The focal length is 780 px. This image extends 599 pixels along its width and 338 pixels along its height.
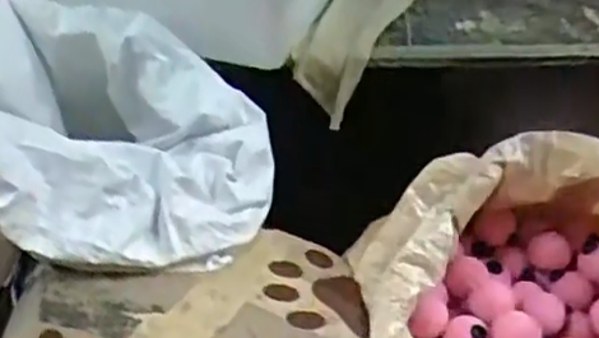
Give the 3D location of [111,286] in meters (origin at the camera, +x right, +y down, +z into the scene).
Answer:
(-0.164, 0.103, 0.673)

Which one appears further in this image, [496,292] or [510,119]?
[510,119]

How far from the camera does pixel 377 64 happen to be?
2.786 feet

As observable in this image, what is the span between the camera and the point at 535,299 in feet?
2.43

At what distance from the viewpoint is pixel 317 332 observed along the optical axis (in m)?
0.65

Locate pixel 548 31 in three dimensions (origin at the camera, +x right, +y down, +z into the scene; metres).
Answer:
(0.282, -0.156, 0.894)

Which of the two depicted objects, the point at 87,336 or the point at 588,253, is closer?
the point at 87,336

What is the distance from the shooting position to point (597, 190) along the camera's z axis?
0.74m

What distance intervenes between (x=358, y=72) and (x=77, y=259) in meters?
0.37

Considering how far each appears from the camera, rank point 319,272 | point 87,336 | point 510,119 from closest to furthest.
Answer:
point 87,336 < point 319,272 < point 510,119

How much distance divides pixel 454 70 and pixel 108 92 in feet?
1.22

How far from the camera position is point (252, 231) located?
28.54 inches

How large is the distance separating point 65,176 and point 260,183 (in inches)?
7.19

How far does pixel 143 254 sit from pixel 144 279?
0.073 feet

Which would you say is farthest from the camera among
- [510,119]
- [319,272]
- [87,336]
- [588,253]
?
[510,119]

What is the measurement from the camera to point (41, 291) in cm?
67.2

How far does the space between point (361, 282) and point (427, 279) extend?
61 millimetres

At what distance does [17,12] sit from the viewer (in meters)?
0.77

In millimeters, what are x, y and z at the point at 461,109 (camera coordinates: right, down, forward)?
(186, -69, 903)

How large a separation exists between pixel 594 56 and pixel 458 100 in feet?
0.49

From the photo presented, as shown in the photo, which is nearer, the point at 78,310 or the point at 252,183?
the point at 78,310

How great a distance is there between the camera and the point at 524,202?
0.76 metres

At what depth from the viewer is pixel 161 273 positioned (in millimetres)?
680
